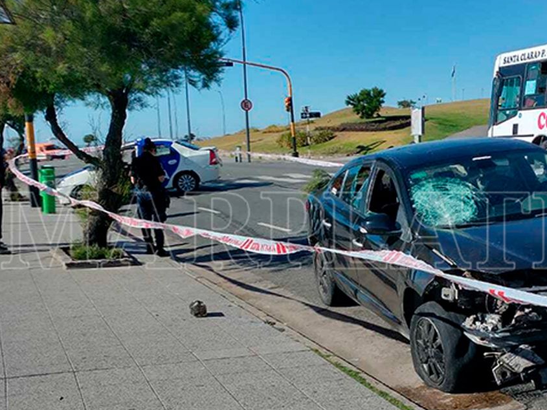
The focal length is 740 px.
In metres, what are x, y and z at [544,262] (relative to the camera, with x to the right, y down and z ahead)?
(1.69, 0.36, 4.53)

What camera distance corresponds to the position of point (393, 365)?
5704 millimetres

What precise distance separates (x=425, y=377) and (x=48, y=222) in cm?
1206

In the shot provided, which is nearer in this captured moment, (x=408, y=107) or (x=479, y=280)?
(x=479, y=280)

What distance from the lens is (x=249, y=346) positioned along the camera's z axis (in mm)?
6236

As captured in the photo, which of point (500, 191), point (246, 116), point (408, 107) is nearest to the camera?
point (500, 191)

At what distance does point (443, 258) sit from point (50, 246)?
8.83 m

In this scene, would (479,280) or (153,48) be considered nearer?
(479,280)

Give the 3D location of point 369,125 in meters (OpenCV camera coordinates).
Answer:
(7.23, -5.91, 55.30)

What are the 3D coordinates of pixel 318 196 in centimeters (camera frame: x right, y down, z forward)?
(49, -8, 790)

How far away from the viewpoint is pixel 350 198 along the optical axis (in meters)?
6.94

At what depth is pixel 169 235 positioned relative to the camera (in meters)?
14.2

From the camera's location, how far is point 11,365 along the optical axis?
588 cm

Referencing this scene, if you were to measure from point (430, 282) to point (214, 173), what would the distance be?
17.3 metres

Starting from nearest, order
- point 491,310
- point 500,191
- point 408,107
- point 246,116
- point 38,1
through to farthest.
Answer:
1. point 491,310
2. point 500,191
3. point 38,1
4. point 246,116
5. point 408,107

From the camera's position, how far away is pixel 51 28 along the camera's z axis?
8.53 m

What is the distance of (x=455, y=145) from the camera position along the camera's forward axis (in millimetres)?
6509

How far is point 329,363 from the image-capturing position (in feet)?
18.6

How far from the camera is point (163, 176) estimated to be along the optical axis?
11.6 meters

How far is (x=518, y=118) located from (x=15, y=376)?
17218 millimetres

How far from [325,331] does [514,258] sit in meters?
2.60

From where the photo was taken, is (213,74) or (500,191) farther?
(213,74)

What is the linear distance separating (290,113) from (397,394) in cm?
3960
